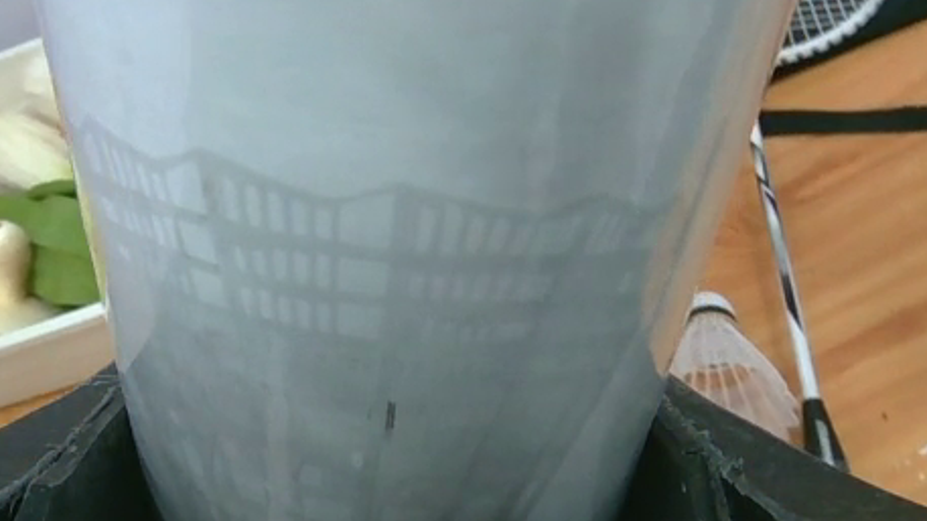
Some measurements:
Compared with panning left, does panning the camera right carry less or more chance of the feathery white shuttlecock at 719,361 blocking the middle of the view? more
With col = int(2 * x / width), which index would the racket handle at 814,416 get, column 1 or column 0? column 1
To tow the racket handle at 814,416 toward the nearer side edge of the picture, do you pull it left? no
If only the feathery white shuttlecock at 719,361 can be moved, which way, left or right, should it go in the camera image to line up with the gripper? left
